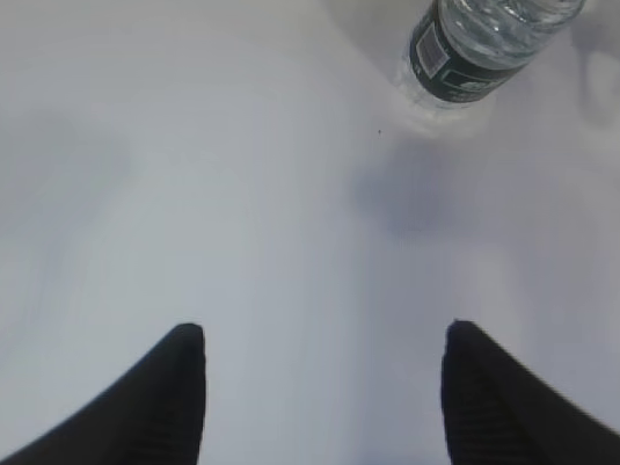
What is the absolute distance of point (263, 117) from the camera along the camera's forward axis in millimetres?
348

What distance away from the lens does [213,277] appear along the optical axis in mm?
336

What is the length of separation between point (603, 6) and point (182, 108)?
0.287 metres

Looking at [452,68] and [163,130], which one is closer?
[452,68]

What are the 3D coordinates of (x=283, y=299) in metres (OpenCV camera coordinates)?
(-0.016, 0.040, 0.339)

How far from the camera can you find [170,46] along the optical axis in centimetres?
34.6

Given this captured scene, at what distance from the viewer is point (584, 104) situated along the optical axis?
373 mm

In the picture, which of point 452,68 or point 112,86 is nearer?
point 452,68

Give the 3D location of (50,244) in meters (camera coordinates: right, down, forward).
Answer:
(-0.148, 0.006, 0.328)

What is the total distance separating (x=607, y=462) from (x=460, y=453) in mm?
41

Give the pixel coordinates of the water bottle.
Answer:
(486,26)

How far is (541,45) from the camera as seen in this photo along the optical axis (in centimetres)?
26.9

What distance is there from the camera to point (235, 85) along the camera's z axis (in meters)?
0.348

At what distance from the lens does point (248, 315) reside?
33.6 centimetres

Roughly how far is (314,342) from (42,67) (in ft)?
0.748

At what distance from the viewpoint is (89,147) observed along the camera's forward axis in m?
0.335

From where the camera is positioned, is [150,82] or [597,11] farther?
[597,11]

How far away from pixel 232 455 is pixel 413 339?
12.3 centimetres
